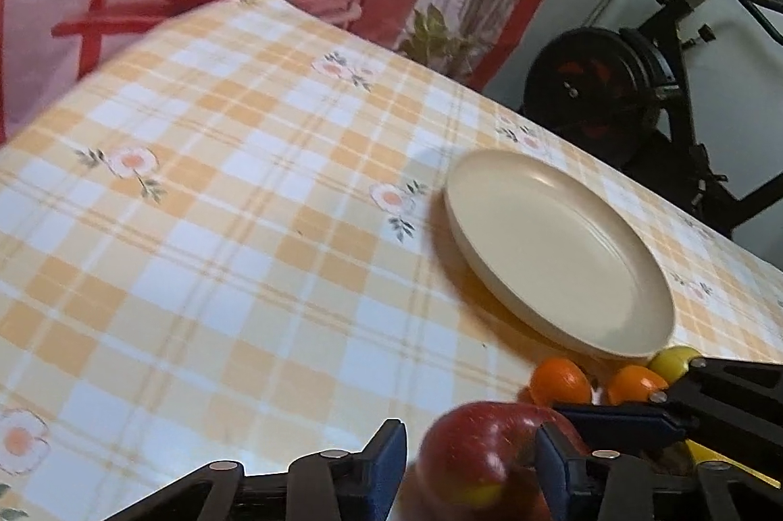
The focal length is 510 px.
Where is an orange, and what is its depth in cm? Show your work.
Location: (559, 378)
Endpoints: (529, 383), (588, 379)
Span in pixels = √((588 − 529)² + (383 − 379)²) = 59 px
True span ≈ 3.0 cm
Distance from the camera = focal length × true span / span in pixels = 510 × 3.0 / 59 = 25.9 cm
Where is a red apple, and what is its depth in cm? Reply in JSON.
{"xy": [472, 470], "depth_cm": 15.5}
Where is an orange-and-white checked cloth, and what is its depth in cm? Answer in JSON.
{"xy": [213, 260], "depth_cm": 22.3}
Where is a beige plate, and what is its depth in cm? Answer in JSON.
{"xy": [554, 254], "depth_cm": 36.5}
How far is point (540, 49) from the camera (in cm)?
154.3
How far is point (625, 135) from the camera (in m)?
1.371
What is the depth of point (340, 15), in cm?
63.8
